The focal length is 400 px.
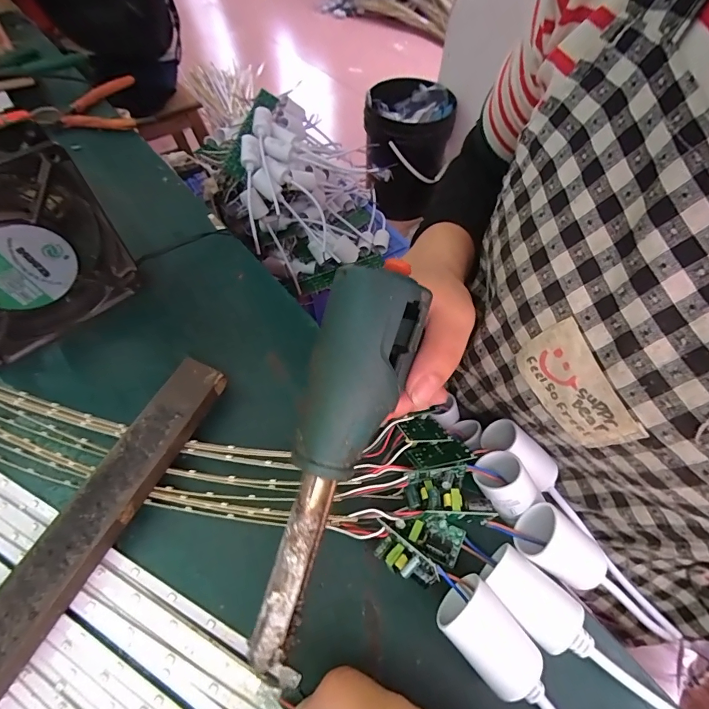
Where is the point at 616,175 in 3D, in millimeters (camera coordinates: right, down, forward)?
(115, -78, 176)

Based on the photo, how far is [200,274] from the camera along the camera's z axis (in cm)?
33.3

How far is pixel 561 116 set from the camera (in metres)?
0.19

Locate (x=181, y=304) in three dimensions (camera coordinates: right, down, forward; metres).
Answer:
(-0.137, -0.040, 0.317)

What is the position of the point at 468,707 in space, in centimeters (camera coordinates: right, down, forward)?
(5.2, 16.2, 18.4)

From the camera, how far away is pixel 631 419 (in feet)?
0.55

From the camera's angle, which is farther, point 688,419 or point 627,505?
point 627,505

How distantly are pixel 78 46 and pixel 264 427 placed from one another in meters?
1.10

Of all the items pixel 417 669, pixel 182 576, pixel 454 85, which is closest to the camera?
pixel 417 669

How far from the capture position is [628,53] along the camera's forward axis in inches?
6.67

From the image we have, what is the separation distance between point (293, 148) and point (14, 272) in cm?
49.7

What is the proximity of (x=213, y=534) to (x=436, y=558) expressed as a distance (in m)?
0.12

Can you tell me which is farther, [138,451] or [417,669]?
[138,451]

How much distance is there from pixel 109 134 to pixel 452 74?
4.142ft

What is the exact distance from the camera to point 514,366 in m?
0.22

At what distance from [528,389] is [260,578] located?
6.88 inches

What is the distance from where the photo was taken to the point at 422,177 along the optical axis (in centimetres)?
153.9

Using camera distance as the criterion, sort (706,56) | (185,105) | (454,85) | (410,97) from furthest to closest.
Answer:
(410,97) > (454,85) > (185,105) > (706,56)

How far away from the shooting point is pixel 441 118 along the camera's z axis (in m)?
1.39

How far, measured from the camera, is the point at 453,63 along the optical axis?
1318mm

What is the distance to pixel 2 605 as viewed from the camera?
187 mm

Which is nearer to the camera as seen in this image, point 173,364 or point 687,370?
point 687,370

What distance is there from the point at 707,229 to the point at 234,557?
26.2 cm
